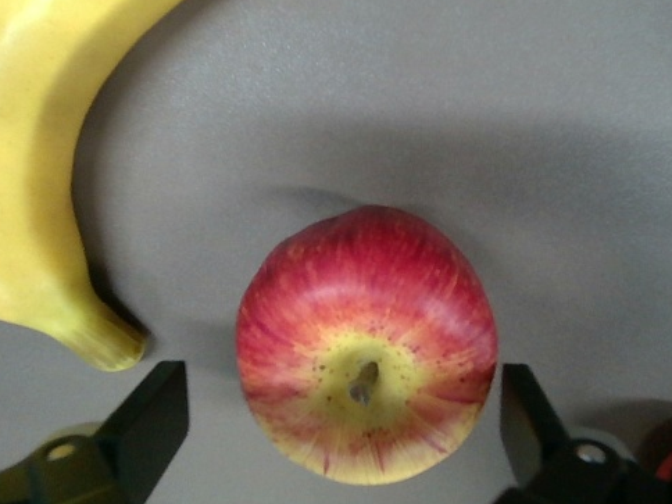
The estimated width of the small round red-and-yellow streaked apple at (367, 343) is 6.7 cm.
The small round red-and-yellow streaked apple at (367, 343) has a depth from the camera of 12.9 cm.
The depth at the curved yellow banana at (61, 88) is 15.5 cm.
